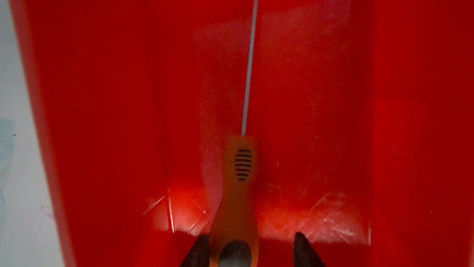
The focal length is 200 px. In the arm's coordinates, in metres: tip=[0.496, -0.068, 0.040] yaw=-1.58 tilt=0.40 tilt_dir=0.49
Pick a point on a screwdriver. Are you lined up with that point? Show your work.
Screwdriver: pixel (234, 233)
Spot straight below the gripper: (248, 238)
Gap right in the picture ≈ -0.005 m
Gap up in the picture ≈ 0.007 m
Picture right, in the arm's axes = (cos(yaw), sin(yaw)) = (cos(-1.58), sin(-1.58)) = (-0.009, -1.000)
Picture up, in the arm's axes = (-sin(yaw), cos(yaw)) = (1.000, -0.009)
Move = gap right × picture right + gap up × picture up = -0.005 × (-0.009, -1.000) + 0.007 × (1.000, -0.009) = (0.007, 0.005) m
New position = tip + move = (0.496, -0.068) + (0.007, 0.005) = (0.503, -0.063) m
Length of the move = √(0.007² + 0.005²) = 0.009 m
Lined up (within 0.02 m)? 0.009 < 0.02, so yes
